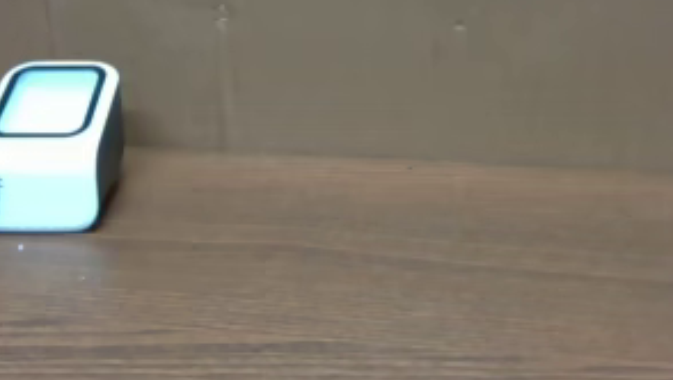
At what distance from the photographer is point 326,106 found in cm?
61.8

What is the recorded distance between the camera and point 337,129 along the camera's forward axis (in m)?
0.63

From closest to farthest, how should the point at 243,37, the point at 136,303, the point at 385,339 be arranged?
1. the point at 385,339
2. the point at 136,303
3. the point at 243,37

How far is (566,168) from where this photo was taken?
60.9cm

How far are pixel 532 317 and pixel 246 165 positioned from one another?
11.13 inches

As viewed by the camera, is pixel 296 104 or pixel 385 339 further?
pixel 296 104

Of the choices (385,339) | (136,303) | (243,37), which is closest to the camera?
(385,339)

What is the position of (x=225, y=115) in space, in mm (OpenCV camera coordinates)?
(-95, -64, 637)

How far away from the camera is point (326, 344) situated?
1.321ft

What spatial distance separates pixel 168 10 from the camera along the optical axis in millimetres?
605

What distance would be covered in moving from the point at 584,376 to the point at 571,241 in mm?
140

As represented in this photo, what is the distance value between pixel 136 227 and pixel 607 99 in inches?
14.58

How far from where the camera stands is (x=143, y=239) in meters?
0.51

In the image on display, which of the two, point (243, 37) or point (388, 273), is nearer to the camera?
point (388, 273)

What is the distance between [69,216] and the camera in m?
0.51

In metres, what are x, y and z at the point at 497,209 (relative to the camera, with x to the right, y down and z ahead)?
(0.117, 0.014, 0.543)

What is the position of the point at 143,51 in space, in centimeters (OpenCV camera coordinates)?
(-16.3, -11.7, 62.3)

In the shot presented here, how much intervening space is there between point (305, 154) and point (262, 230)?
0.14 meters

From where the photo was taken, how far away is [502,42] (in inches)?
22.61

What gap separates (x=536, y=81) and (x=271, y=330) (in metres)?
0.30

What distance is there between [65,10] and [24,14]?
39 millimetres

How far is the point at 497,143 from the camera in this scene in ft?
2.00

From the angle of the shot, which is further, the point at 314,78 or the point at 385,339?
the point at 314,78
